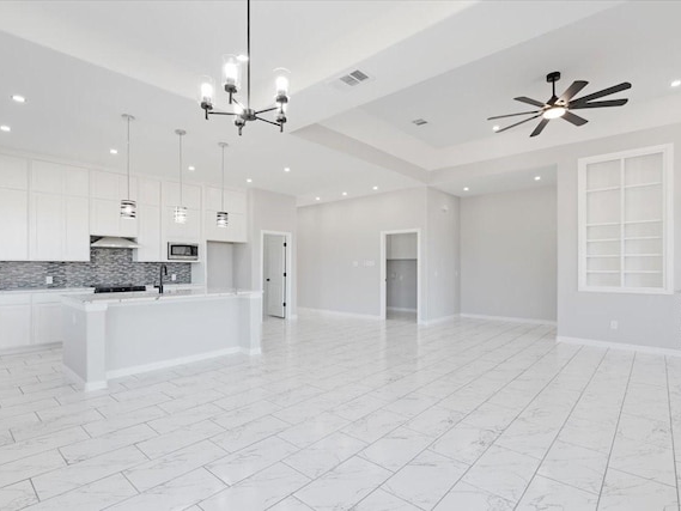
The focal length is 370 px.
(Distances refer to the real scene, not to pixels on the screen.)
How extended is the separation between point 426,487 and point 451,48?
10.3 ft

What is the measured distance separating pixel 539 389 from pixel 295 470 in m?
2.74

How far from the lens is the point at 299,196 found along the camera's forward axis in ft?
29.3

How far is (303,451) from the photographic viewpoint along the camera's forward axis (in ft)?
8.25

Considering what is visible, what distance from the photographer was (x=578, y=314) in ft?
19.4

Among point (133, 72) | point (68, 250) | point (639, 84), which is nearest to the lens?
point (133, 72)

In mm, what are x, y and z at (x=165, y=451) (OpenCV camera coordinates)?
(-1195, 1342, 2514)

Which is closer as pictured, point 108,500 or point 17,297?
point 108,500

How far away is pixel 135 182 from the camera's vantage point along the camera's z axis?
6451 millimetres

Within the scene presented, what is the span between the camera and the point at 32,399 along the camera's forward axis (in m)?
3.51

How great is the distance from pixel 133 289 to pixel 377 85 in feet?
16.8

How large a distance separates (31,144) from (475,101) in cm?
618

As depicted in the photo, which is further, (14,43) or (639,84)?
(639,84)

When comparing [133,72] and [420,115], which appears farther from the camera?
[420,115]

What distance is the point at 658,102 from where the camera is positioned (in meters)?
5.21

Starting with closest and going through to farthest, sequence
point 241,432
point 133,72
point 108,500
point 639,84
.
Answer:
point 108,500 → point 241,432 → point 133,72 → point 639,84

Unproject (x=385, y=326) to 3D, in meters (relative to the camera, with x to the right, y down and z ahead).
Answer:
(0.94, 1.46, 7.61)

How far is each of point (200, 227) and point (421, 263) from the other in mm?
4583

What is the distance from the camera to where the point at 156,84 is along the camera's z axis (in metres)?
3.54

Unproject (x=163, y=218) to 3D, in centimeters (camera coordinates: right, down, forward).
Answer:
(-326, -68, 677)

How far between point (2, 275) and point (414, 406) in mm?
6171

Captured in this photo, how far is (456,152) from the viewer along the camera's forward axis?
23.7 feet

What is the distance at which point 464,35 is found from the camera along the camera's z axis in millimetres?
2809
